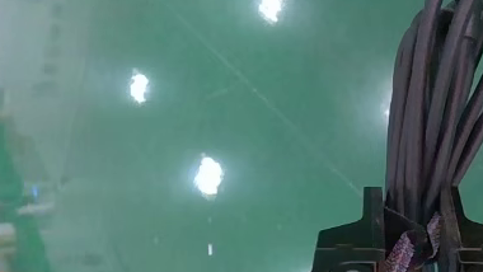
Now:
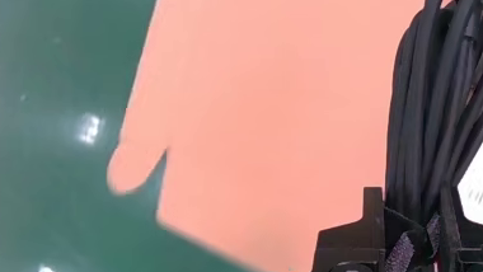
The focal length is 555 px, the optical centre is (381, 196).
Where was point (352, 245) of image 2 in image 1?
on the gripper
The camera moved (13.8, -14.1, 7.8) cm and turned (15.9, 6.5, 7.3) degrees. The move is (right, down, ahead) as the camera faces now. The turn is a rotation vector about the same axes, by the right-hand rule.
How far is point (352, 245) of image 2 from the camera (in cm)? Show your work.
Match in image 1: it moves with the camera, so can't triangulate
Depth ≈ 13.6 cm
